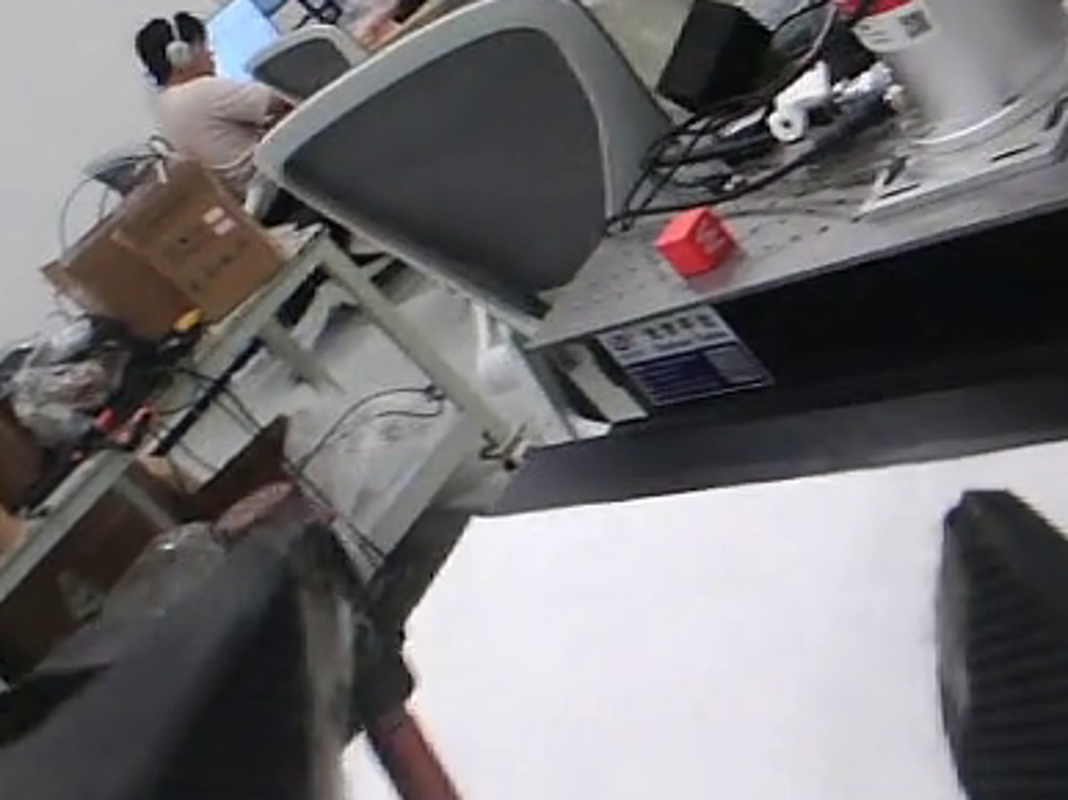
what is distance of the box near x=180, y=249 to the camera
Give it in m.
2.43 m
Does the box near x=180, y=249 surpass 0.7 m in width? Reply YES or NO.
NO
